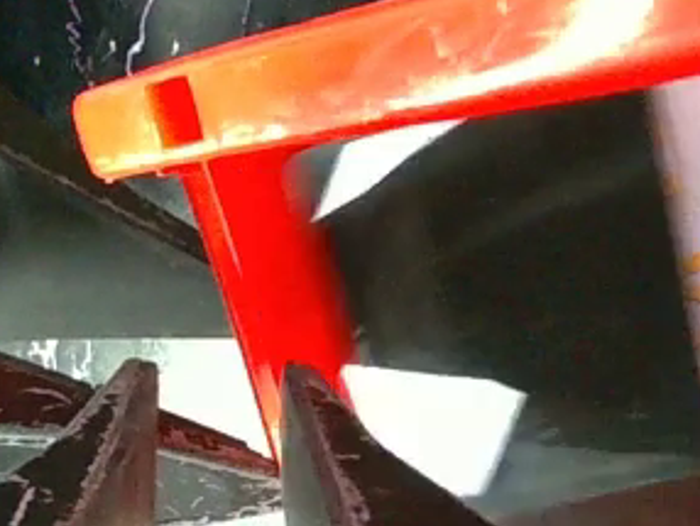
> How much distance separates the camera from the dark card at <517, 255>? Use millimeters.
approximately 166 mm
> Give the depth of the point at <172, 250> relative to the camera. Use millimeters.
approximately 180 mm
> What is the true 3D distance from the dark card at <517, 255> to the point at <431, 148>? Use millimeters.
approximately 23 mm
